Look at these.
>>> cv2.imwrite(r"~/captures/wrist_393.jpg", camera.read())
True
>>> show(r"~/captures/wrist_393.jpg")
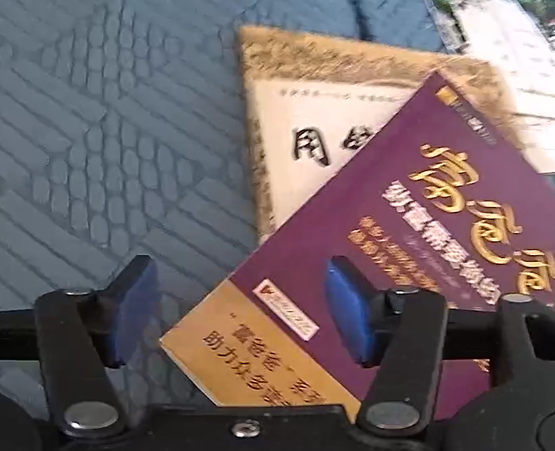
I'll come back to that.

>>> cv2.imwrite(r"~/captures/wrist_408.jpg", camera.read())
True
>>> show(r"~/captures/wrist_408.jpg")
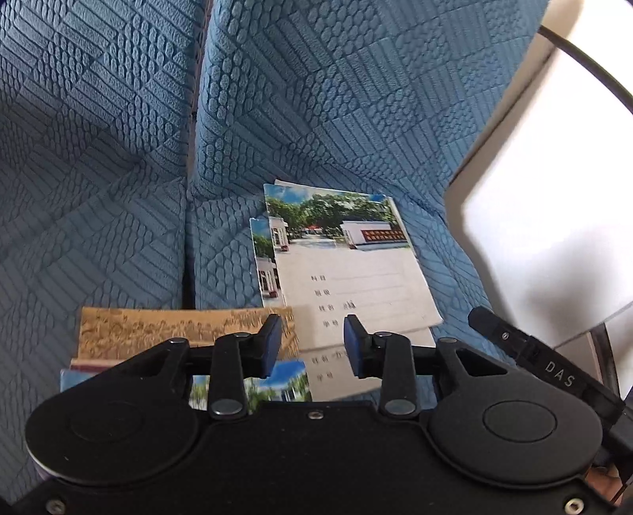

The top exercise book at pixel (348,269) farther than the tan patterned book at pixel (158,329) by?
0.104 metres
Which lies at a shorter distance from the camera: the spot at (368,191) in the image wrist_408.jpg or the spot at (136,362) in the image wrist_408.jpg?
the spot at (136,362) in the image wrist_408.jpg
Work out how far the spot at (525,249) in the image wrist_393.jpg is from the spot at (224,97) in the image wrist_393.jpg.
0.185 metres
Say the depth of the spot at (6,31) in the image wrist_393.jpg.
0.248 metres
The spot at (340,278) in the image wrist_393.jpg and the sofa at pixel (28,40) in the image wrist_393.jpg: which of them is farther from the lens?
the sofa at pixel (28,40) in the image wrist_393.jpg
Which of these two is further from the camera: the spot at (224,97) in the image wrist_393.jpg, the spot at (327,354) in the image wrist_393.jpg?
the spot at (224,97) in the image wrist_393.jpg
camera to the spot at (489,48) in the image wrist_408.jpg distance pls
0.242 metres
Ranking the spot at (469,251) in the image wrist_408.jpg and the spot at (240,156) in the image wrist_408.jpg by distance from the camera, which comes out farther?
the spot at (469,251) in the image wrist_408.jpg
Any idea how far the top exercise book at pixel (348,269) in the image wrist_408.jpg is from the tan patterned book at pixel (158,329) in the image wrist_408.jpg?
0.199 metres
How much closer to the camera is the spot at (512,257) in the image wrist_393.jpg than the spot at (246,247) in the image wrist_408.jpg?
0.043 metres
